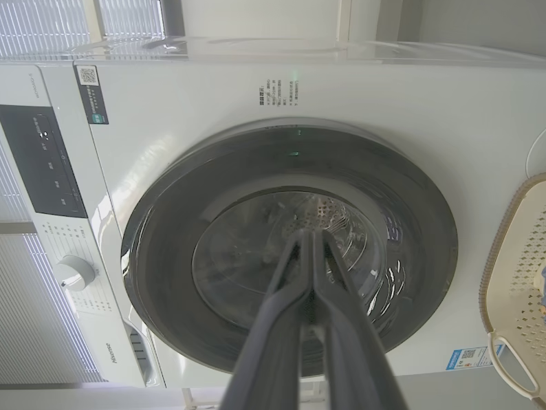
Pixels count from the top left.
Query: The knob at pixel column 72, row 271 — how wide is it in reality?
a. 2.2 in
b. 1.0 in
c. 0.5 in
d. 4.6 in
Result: a
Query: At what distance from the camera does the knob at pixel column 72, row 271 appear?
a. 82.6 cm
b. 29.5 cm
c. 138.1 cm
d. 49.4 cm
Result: d
